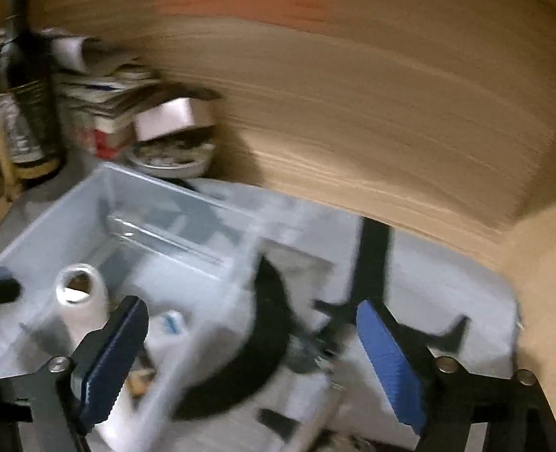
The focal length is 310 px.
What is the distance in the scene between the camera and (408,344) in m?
0.082

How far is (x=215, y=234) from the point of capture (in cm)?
26.0

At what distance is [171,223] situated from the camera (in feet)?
0.873

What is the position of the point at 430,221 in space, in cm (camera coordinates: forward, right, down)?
(38.2, 20.7, -0.6)

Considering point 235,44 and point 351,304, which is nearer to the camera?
point 351,304

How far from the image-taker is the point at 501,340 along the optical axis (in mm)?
256

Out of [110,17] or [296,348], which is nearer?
[296,348]

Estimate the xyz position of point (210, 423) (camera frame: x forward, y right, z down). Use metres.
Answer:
(0.180, -0.044, 0.139)

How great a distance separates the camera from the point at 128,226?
282 mm

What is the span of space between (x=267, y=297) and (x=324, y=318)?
5.4cm

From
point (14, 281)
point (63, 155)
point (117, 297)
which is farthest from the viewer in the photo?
point (63, 155)

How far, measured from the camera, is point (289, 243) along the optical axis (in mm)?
321

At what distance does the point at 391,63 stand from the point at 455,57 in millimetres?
76

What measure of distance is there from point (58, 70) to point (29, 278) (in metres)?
0.250

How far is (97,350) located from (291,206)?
307 mm

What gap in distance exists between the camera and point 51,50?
0.724ft

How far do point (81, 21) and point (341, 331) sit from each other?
541mm

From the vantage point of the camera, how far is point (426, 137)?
0.322 m

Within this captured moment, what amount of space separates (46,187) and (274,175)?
0.292 metres

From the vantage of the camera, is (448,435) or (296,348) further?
(296,348)

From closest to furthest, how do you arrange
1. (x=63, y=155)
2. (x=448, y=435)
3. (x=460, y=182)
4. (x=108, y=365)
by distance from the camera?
1. (x=448, y=435)
2. (x=108, y=365)
3. (x=63, y=155)
4. (x=460, y=182)

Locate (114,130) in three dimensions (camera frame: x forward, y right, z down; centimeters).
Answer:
(30.7, -18.7, -11.1)

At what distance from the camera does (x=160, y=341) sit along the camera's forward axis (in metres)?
0.181
